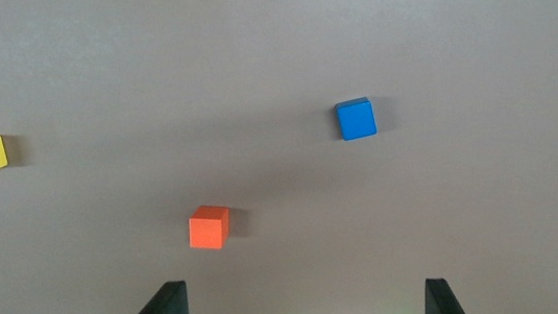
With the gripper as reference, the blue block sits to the right.
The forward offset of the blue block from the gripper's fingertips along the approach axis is 42 cm.
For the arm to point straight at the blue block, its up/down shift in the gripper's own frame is 5 cm up.
